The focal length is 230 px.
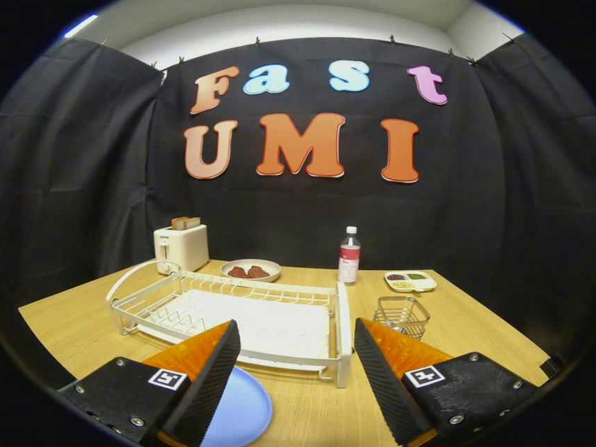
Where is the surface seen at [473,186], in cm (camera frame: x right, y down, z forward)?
(72.1, -18.2, 72.9)

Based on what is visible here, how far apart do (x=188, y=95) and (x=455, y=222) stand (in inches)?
57.26

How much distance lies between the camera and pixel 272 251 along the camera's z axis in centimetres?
92.7

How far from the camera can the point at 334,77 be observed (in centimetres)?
81.3

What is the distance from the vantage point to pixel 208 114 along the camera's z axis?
3.035ft

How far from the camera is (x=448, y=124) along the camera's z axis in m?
0.746

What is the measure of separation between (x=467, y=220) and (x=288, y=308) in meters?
0.799

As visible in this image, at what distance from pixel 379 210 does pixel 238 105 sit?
0.816 metres

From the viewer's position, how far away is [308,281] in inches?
26.62

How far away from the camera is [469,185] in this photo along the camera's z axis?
73.6 cm

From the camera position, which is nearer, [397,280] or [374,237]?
[397,280]

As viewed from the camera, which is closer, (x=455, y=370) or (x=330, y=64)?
(x=455, y=370)

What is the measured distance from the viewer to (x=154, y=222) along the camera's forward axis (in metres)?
0.990

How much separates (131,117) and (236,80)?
0.578m

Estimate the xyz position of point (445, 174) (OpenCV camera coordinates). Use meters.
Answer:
(0.599, -0.233, 0.775)

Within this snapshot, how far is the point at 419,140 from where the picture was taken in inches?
30.79
